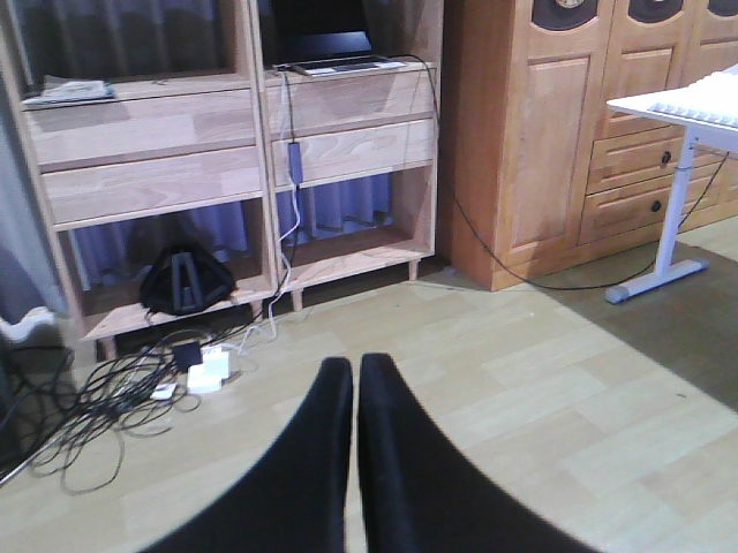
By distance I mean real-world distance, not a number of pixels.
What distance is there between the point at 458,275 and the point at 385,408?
6.765 ft

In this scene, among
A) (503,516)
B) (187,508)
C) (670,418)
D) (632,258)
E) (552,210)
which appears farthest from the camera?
(632,258)

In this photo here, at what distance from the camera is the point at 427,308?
1.928 m

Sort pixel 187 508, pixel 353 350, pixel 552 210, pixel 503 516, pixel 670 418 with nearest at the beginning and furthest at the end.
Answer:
pixel 503 516, pixel 187 508, pixel 670 418, pixel 353 350, pixel 552 210

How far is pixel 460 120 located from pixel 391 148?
0.295 metres

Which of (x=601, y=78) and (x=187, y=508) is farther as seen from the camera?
(x=601, y=78)

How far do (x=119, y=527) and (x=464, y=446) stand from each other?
0.768 m

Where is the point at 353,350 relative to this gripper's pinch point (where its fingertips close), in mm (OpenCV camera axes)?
(-8, 266, 1597)

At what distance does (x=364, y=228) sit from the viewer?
235.1 centimetres

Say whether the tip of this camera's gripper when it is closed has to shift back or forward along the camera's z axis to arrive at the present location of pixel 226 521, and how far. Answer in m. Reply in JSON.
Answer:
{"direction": "back", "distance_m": 0.057}

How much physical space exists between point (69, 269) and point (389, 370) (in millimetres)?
1665

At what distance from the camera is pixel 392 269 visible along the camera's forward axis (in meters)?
2.186

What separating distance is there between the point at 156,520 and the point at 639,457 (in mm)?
1068

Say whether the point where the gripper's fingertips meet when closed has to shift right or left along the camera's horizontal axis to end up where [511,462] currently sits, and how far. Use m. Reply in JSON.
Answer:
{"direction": "right", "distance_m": 0.353}

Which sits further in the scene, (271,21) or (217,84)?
(271,21)

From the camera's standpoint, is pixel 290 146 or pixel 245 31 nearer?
pixel 245 31

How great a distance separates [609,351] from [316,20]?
4.339 feet

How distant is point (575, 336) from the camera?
174.7 centimetres

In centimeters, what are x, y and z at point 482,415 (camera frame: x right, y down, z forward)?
(32.0, 41.1, 144.8)

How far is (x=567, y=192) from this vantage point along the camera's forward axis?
1.982 metres

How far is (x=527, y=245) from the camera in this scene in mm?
1997

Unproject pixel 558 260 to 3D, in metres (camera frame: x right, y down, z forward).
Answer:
(0.745, 0.030, 2.104)

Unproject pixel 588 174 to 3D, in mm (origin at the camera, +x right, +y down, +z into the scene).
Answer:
(809, -273, 1996)

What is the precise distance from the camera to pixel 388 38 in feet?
6.554

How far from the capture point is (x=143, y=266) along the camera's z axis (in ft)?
6.509

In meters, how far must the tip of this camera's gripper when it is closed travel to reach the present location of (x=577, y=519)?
1.246

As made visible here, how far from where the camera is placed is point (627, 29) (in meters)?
1.813
